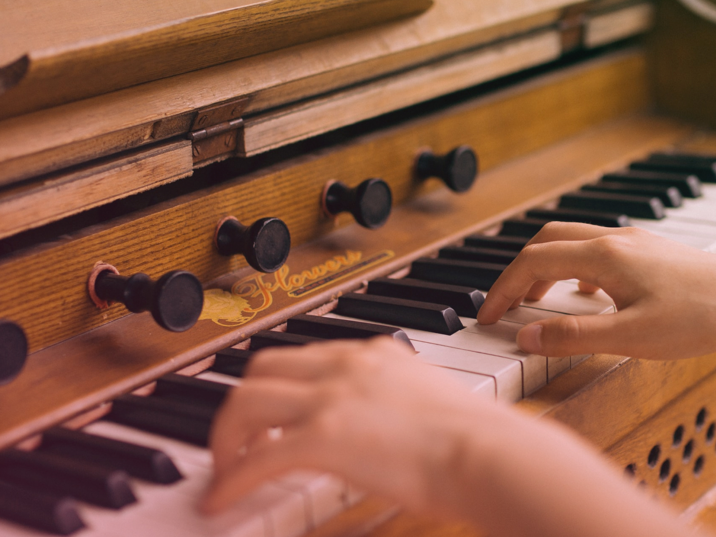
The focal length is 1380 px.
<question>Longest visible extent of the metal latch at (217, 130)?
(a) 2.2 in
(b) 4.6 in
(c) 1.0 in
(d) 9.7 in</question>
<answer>a</answer>
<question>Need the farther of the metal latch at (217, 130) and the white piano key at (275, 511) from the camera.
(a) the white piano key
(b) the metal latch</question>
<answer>b</answer>
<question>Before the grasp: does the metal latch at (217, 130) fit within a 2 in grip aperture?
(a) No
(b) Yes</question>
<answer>b</answer>
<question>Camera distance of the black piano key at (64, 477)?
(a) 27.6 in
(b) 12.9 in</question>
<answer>a</answer>
